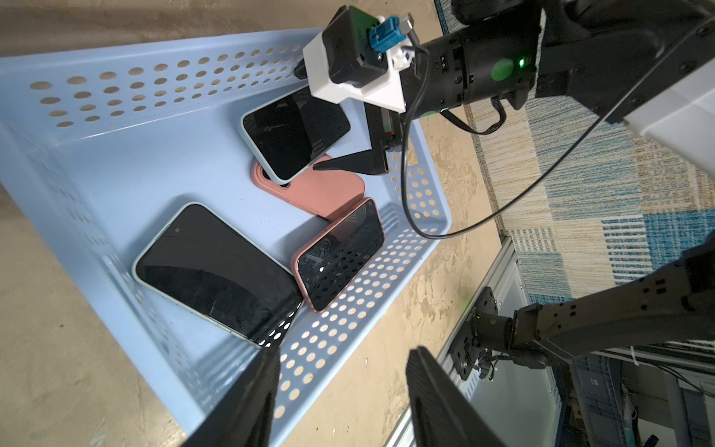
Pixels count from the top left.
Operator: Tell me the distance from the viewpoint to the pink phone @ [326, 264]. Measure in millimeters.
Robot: 282 millimeters
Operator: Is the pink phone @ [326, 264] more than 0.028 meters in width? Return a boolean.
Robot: True
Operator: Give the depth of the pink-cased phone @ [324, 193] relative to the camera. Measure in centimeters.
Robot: 30.1 centimeters
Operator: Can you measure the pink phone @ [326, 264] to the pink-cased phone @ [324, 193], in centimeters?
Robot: 7.9 centimeters
